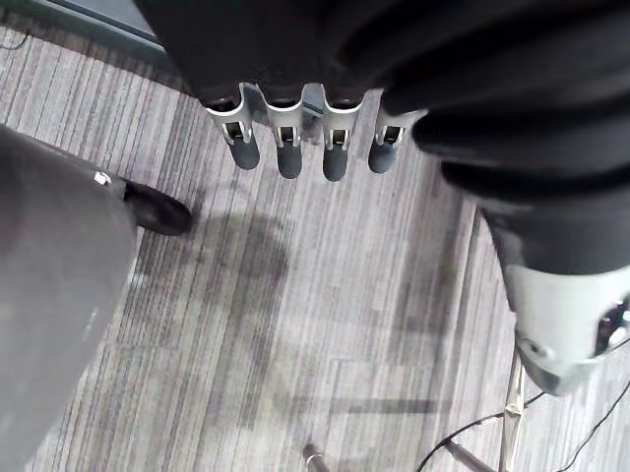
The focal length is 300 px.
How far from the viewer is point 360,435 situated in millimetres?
669

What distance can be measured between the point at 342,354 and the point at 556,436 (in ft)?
2.680

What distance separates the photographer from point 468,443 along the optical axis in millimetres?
785

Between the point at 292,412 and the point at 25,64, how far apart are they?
0.748 metres

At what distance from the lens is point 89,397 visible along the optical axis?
48.5 centimetres

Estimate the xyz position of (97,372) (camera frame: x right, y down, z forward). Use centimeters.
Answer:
(-36.8, 20.8, 48.9)

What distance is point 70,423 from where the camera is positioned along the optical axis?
0.475m

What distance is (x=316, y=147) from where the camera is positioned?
622 mm

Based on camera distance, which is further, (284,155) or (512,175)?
(284,155)

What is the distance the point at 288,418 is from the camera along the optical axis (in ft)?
1.994

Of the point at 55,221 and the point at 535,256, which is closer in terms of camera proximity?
the point at 535,256

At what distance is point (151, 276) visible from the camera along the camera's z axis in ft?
1.697

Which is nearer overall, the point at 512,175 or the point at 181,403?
the point at 512,175

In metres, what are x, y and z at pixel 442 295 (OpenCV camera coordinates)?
(0.295, 0.126, 0.745)

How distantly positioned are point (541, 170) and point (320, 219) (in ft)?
1.850

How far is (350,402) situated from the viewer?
2.160ft

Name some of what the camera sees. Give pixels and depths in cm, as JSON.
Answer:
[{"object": "grey striped carpet", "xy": [294, 324], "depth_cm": 61.0}]

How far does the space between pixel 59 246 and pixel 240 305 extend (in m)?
0.400
